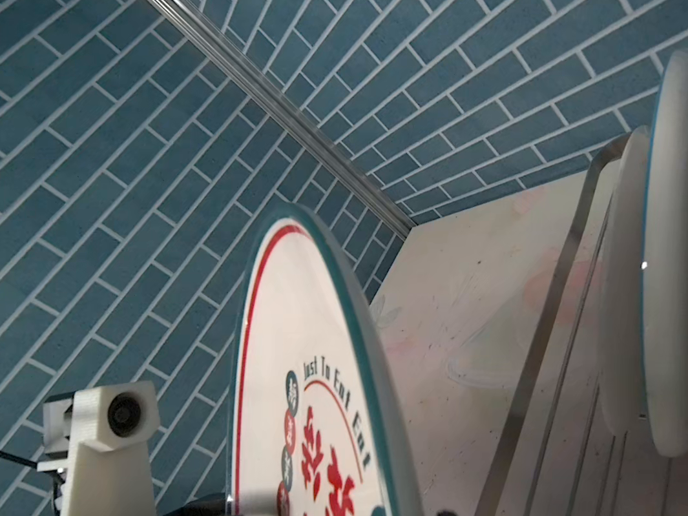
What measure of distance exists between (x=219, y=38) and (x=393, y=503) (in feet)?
2.85

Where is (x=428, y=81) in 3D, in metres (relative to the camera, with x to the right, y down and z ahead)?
(0.126, -0.233, 0.622)

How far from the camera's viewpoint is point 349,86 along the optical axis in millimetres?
729

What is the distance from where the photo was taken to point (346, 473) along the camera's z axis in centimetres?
12.3

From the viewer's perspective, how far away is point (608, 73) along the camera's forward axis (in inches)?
18.08

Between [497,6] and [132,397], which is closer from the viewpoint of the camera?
[132,397]

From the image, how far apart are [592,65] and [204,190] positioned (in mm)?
614

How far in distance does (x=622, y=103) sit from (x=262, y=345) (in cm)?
49.9

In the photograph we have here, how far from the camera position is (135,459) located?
25.7cm

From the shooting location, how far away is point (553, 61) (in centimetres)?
48.9

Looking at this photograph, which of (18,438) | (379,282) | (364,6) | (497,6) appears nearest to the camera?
(497,6)

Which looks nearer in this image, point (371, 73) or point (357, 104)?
point (371, 73)

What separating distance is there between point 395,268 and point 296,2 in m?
0.43

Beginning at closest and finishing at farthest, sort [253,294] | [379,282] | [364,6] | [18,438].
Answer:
[253,294], [364,6], [18,438], [379,282]

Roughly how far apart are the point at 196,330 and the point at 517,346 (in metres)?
0.53

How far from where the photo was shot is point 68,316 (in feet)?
2.27

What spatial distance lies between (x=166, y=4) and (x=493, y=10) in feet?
1.83

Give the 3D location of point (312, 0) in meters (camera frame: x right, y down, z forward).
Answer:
(-0.035, -0.329, 0.637)

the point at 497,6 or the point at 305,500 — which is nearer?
the point at 305,500

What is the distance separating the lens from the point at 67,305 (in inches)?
27.24

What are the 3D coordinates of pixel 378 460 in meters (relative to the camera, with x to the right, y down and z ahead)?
(0.006, 0.031, 0.069)

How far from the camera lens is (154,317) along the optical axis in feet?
2.42

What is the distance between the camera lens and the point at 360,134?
80.9 cm
